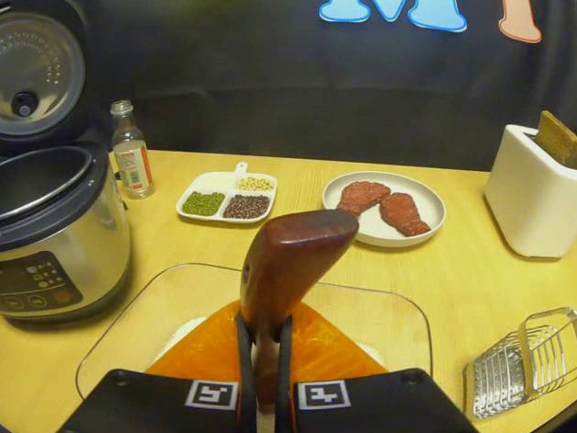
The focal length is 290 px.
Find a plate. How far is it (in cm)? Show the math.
Position in the image: (216, 181)
Edge pixels: (187, 188), (275, 195)
Span in the image = √((275 − 187)² + (195 − 188)²) = 88 px
Physical span ≈ 16.2 cm
Distance = focal length × physical span ÷ span in the image = 290 × 16.2 ÷ 88 = 53.4 cm
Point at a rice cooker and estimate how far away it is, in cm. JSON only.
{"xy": [32, 229], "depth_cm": 17.1}
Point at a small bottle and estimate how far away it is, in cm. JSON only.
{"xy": [127, 135], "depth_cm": 45.4}
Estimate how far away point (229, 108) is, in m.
0.698
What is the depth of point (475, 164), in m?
0.683
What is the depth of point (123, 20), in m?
0.591
